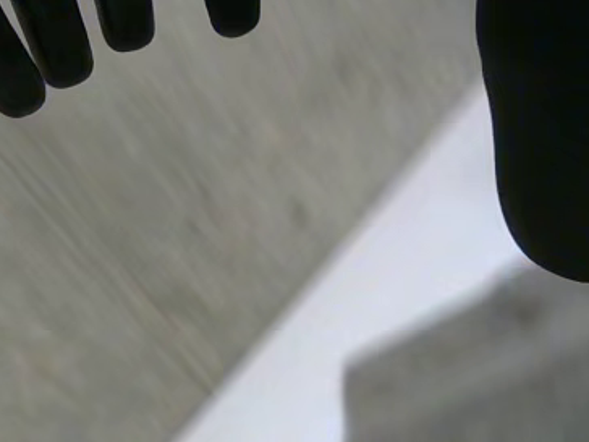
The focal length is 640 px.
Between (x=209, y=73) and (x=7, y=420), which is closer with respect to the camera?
(x=7, y=420)

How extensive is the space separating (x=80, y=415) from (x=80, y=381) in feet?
0.104

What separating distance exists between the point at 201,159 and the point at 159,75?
10.2 centimetres

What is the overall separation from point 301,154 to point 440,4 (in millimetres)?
343

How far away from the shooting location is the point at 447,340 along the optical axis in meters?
0.518

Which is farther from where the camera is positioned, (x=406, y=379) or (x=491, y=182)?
(x=491, y=182)

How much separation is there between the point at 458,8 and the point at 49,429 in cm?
77.9

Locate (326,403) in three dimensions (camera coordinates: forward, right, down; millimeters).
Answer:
(550, 26, 155)

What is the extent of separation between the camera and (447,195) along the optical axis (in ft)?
2.315

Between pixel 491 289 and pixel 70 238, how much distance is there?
0.385m

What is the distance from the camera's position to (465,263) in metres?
0.590

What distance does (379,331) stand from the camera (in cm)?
58.9

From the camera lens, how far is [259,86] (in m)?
0.742

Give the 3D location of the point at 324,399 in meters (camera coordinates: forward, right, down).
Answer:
(0.556, 0.024, 0.153)

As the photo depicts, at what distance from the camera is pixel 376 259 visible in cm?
69.7

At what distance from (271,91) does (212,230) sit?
0.607 ft

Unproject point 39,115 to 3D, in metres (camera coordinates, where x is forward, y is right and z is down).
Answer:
(0.597, -0.249, -0.103)

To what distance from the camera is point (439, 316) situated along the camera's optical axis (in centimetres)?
55.0

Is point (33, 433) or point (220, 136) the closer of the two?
point (33, 433)

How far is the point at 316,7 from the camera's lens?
2.616 feet

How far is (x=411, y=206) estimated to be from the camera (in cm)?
74.0
